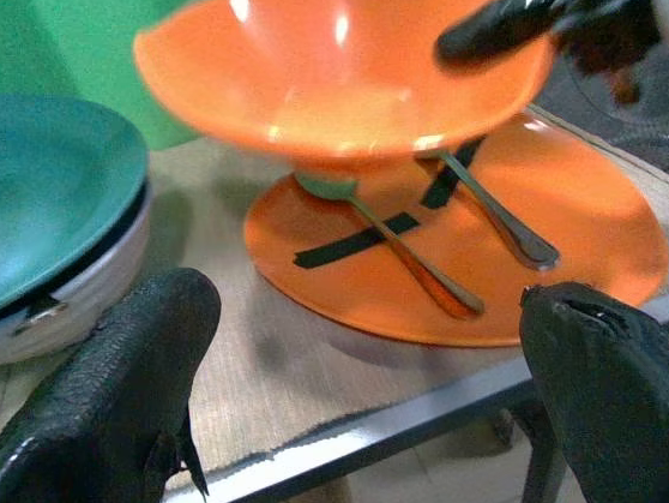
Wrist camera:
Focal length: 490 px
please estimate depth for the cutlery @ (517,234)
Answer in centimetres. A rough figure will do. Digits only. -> 27
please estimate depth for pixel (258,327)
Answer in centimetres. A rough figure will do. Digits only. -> 26
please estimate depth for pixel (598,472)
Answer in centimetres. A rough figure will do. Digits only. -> 7
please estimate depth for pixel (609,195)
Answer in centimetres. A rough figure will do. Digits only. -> 28
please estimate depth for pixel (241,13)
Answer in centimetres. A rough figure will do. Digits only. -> 27
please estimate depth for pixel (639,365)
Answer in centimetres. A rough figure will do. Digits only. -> 7
